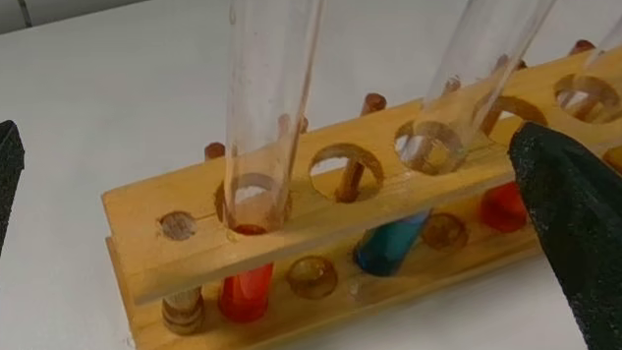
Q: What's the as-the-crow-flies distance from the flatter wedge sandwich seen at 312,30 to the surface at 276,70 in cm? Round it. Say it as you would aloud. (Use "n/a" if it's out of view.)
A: n/a
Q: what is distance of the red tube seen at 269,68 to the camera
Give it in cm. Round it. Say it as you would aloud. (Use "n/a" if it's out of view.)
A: thirteen centimetres
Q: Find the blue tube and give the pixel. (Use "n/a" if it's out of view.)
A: 506,9
